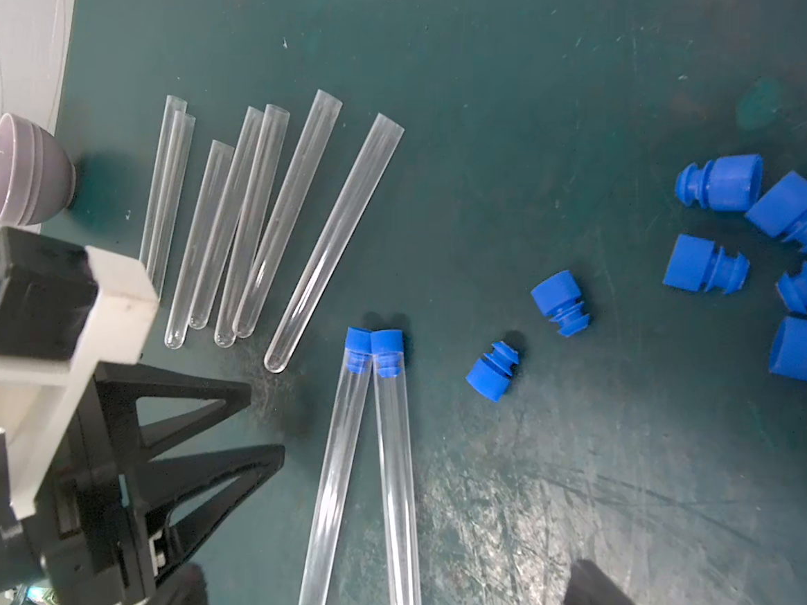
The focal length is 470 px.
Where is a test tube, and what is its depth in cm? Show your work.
Pixel: (383, 138)
Endpoints: (268, 369), (391, 120)
Apparent size = √((391 - 268)² + (369 - 120)²) = 278 px
True size ≈ 15.6 cm
Distance from the camera = focal length · true size / apparent size = 470 · 15.6 / 278 = 26.4 cm
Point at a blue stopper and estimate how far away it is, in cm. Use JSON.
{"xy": [558, 297], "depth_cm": 17.7}
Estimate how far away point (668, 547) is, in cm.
15.9
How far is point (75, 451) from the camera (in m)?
0.197
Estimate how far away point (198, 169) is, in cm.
37.6
